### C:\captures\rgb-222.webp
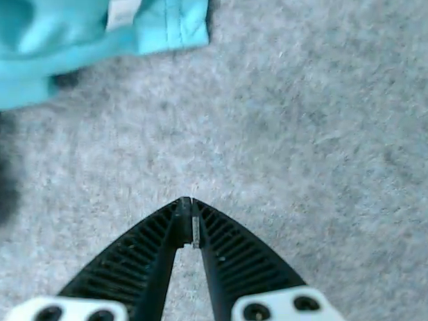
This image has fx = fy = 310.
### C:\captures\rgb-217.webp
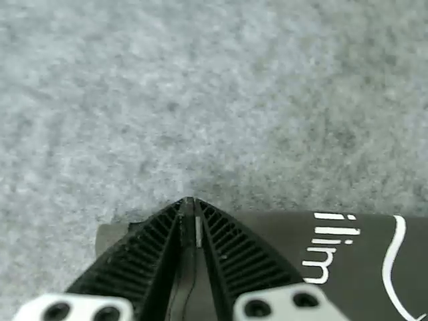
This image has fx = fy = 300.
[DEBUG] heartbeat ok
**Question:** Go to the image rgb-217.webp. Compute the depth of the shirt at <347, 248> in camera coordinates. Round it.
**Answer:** Depth: 5 inches.

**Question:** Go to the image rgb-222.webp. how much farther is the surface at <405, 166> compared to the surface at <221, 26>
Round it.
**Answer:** It's 1 inch farther away.

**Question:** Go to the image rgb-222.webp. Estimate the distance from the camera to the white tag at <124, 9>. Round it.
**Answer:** 5 inches, roughly.

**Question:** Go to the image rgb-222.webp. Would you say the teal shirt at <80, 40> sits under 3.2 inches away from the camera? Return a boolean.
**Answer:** False

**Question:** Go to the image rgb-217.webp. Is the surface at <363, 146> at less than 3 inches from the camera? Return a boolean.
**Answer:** False

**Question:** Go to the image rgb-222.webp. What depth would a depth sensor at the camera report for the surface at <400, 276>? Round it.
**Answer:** The camera is 7 inches from the surface at <400, 276>.

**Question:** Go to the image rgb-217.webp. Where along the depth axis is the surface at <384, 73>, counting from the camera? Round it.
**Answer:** Roughly 5 inches.

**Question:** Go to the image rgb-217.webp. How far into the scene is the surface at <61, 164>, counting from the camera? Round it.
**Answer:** I'd estimate 5 inches.

